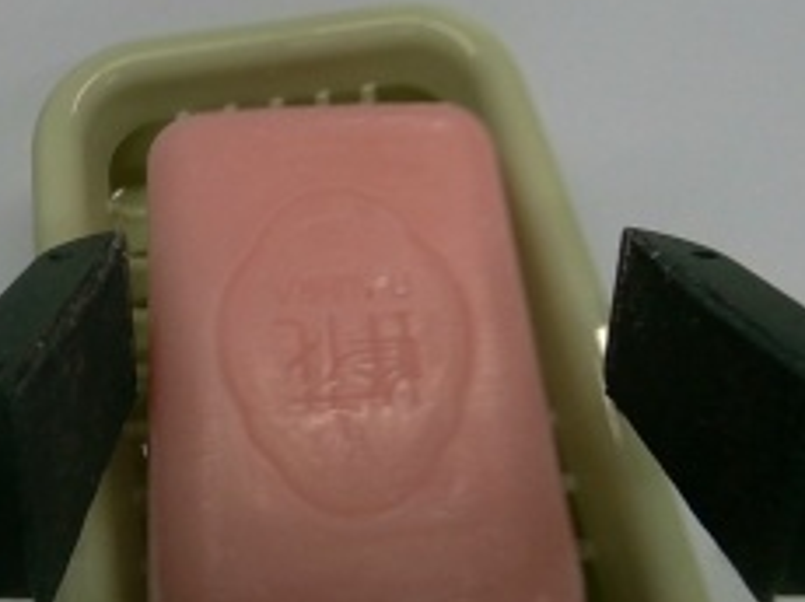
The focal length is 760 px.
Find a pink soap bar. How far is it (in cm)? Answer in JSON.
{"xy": [362, 530], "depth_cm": 8.8}
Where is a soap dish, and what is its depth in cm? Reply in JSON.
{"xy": [383, 54], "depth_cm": 13.9}
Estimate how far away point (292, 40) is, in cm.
13.6
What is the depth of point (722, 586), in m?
0.13
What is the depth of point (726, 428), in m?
0.07
